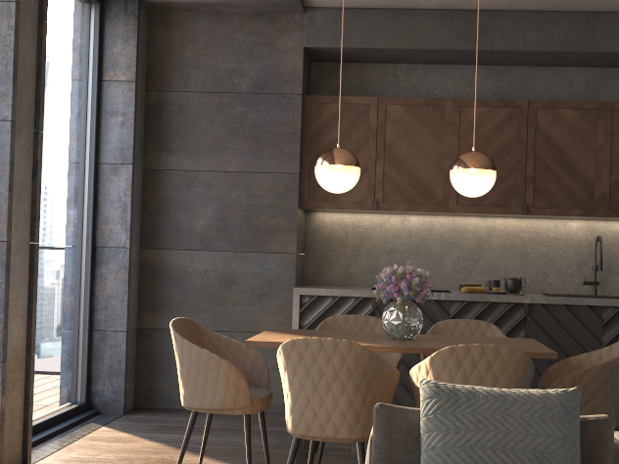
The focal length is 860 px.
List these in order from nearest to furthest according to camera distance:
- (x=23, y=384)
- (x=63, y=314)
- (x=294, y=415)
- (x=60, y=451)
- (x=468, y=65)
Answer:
(x=294, y=415) → (x=23, y=384) → (x=60, y=451) → (x=63, y=314) → (x=468, y=65)

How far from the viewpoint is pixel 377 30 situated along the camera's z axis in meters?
6.47

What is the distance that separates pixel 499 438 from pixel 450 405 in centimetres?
19

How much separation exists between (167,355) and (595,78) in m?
3.96

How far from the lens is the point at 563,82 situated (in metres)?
6.78

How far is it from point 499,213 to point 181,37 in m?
2.75

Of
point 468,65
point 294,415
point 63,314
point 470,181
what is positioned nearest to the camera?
point 294,415

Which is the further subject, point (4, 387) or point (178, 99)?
point (178, 99)

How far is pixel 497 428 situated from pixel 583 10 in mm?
4511

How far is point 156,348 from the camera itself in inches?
259

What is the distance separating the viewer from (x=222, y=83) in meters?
6.59

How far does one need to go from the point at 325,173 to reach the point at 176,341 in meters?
1.13

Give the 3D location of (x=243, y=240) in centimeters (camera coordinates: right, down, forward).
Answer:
(-49, 6, 652)

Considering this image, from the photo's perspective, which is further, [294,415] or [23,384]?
[23,384]

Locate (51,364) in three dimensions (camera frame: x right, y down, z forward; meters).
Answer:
(-1.68, 0.87, 5.70)

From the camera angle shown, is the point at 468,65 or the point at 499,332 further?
the point at 468,65

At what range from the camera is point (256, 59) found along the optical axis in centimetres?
656

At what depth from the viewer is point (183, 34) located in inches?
261

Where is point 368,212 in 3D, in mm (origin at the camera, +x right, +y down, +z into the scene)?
(476, -152, 6916)

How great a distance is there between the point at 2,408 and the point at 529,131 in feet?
13.6

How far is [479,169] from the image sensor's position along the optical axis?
4.32 meters

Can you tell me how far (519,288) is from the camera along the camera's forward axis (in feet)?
21.4

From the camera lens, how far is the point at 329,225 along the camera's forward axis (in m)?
6.95
